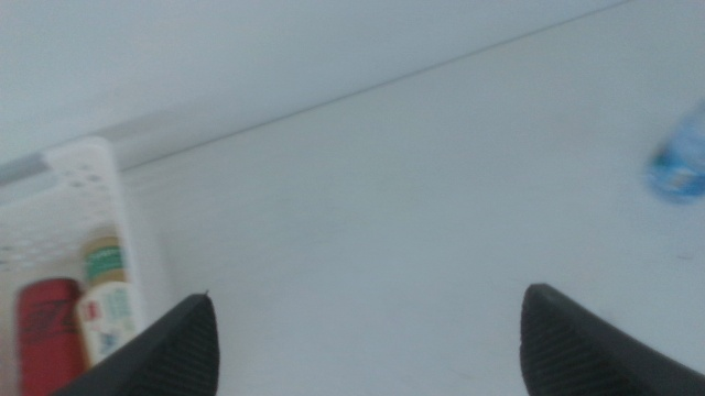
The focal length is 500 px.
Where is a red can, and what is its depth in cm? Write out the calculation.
Position in the image: (47, 329)
Edge pixels: (17, 339), (79, 335)
Apparent size = √((79 - 17)² + (339 - 335)²) = 62 px
Actual size ≈ 5.2 cm
Distance from the camera = focal length × actual size / apparent size = 500 × 5.2 / 62 = 41.9 cm
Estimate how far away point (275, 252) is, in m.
0.532
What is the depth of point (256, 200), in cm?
57.1
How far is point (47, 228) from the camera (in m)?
0.483
